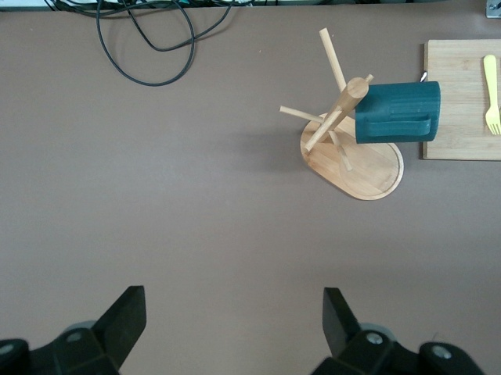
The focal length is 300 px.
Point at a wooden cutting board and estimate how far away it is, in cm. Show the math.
Position in the image: (452, 62)
Opposite edges: (462, 40), (462, 159)
Span in pixels = 159 - 40 = 119 px
True span ~ 24.0 cm
Depth = focal length * true span / span in pixels = 300 * 24.0 / 119 = 60.5 cm
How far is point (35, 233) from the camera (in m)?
0.667
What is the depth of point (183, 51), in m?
0.655
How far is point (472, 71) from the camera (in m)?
0.598
